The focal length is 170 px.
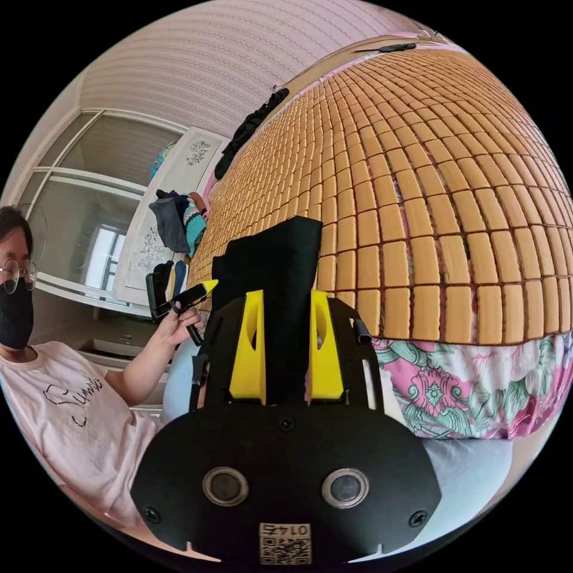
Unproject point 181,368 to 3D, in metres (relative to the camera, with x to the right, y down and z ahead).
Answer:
(-0.345, 0.244, 0.445)

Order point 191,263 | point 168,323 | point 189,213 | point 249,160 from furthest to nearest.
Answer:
point 191,263
point 189,213
point 249,160
point 168,323

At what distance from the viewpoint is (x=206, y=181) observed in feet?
4.03

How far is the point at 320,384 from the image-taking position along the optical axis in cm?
6.1

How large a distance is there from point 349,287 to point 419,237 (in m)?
0.08

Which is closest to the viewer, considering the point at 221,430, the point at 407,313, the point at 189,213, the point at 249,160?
the point at 221,430

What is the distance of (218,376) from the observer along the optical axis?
6.3 cm

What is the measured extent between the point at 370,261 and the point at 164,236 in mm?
1094

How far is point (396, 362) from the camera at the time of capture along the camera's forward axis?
4.52 inches

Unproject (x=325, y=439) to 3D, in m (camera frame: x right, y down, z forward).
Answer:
(0.011, 0.045, 0.039)

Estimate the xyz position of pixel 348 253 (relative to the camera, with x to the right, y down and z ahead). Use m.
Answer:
(0.064, -0.041, 0.167)

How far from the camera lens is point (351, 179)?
17.8 cm

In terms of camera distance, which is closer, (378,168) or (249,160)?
(378,168)

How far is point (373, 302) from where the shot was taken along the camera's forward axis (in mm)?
139

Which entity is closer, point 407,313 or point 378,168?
point 407,313

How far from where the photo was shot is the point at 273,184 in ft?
1.10

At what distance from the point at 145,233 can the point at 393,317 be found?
154.8 cm

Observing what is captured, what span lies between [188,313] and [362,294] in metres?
0.33

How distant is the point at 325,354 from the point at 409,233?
5.21 inches

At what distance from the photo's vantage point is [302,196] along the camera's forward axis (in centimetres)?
24.2

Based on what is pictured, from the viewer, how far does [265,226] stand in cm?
30.7

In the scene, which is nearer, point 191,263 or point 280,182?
point 280,182

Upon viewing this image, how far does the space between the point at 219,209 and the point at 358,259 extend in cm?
70.3
